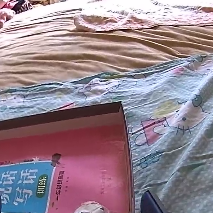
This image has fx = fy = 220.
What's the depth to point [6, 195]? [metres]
Approximately 0.253 metres
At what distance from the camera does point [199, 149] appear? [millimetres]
Approximately 252 millimetres
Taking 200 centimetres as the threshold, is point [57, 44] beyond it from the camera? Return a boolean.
False
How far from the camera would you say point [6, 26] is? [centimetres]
Approximately 134.8 centimetres
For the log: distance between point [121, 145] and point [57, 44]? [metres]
Approximately 0.525 metres
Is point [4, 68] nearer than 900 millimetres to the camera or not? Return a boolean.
True
